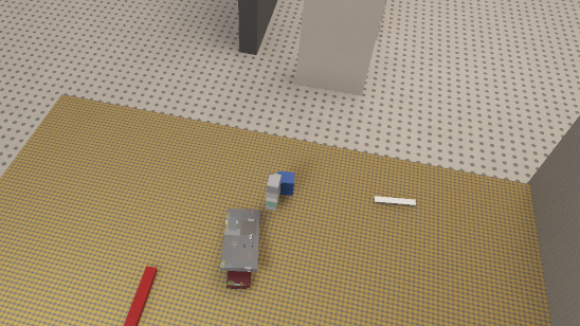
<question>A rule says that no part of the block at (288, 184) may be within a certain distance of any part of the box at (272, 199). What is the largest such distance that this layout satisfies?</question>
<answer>Approximately 11 mm</answer>
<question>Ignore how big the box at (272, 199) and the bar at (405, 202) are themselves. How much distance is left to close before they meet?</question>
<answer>Approximately 211 mm</answer>
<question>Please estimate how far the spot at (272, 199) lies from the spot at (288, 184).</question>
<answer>Approximately 54 mm</answer>
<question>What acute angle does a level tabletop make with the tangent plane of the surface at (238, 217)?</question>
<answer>Approximately 10°</answer>
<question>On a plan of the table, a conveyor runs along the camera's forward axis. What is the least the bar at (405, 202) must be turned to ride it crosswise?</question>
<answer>Approximately 3°</answer>
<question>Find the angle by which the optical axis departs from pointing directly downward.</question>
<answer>Approximately 38°</answer>
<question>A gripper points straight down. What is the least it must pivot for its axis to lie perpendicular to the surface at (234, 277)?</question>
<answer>Approximately 0°</answer>
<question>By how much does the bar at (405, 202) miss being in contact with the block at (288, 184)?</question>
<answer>Approximately 181 mm</answer>
